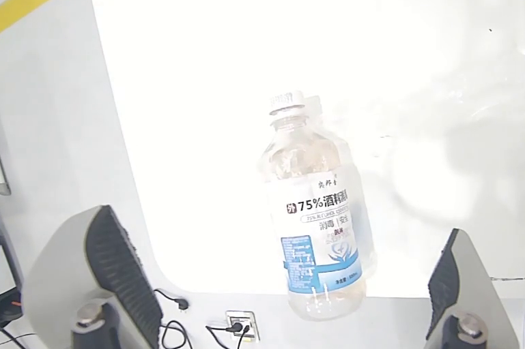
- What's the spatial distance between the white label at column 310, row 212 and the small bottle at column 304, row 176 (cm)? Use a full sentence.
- Measured point to point, the white label at column 310, row 212 and the small bottle at column 304, row 176 are 2.7 centimeters apart.
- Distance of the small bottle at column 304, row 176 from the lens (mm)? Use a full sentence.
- Seen from the camera, the small bottle at column 304, row 176 lies at a depth of 245 millimeters.
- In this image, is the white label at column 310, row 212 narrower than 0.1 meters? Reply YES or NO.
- YES
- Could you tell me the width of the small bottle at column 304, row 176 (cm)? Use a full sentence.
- The small bottle at column 304, row 176 is roughly 6.1 centimeters across.
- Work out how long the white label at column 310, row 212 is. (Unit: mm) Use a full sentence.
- End to end, the white label at column 310, row 212 spans about 90 millimeters.
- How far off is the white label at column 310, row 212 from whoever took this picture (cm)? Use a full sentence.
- The camera is separated from the white label at column 310, row 212 by 24.8 centimeters.
